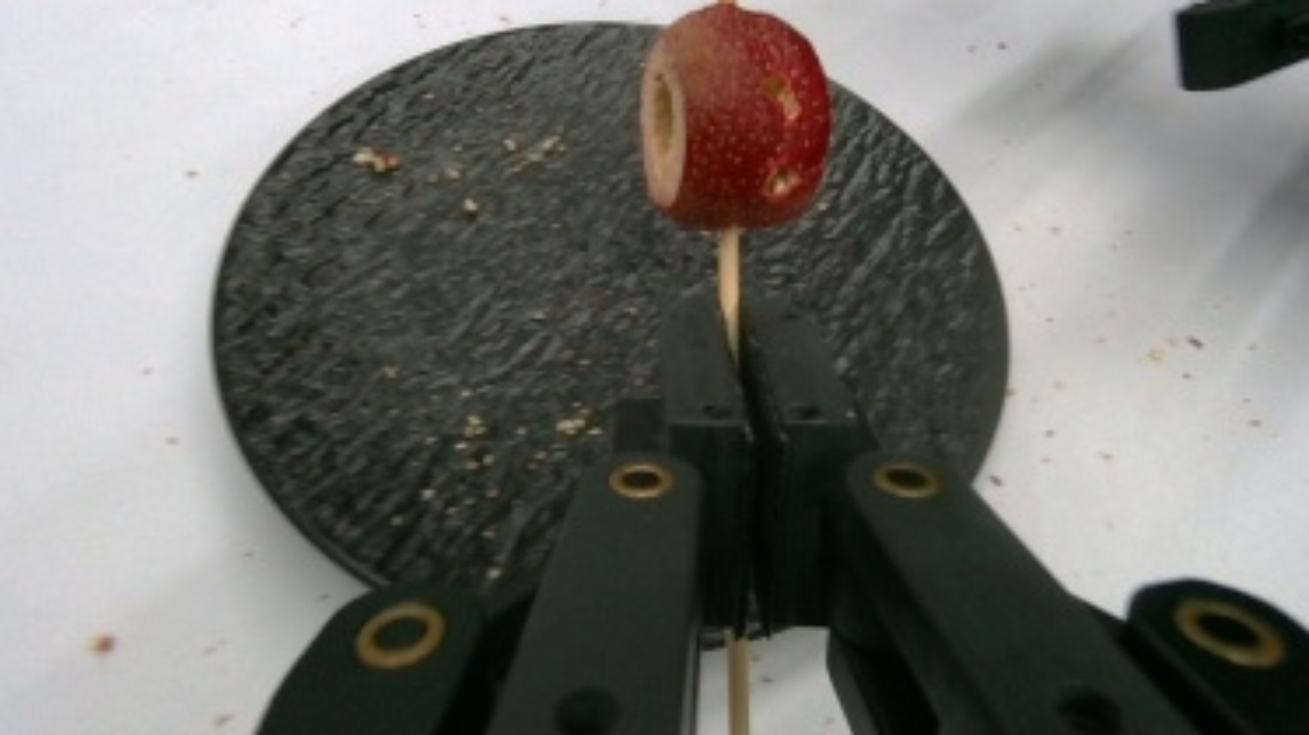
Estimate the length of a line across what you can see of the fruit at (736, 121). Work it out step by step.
True span: about 2.5 cm
Opposite edges: (736, 8), (736, 225)
Apparent span = 225 - 8 = 217 px
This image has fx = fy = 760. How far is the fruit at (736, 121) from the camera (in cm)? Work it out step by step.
Distance from the camera = focal length * true span / apparent span = 760 * 2.5 / 217 = 8.8 cm
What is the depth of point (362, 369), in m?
0.188
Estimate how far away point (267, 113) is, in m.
0.261
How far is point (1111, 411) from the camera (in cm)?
21.6
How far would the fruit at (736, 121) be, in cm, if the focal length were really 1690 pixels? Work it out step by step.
Distance from the camera = focal length * true span / apparent span = 1690 * 2.5 / 217 = 19.5 cm
